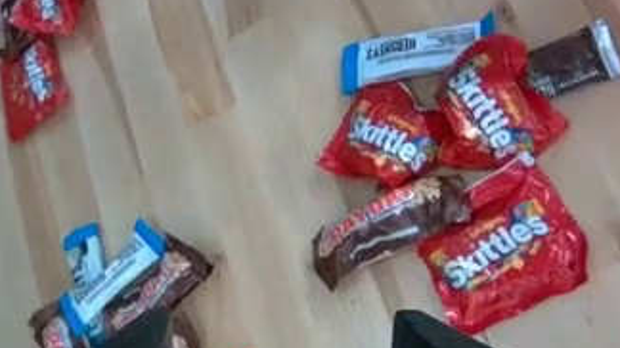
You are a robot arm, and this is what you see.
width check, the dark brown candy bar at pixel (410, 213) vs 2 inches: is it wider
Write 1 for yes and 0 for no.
0

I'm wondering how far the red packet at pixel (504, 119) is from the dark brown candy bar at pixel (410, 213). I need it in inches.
2.7

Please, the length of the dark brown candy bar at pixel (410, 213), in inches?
3.5

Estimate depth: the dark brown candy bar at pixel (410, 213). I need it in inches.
13.5

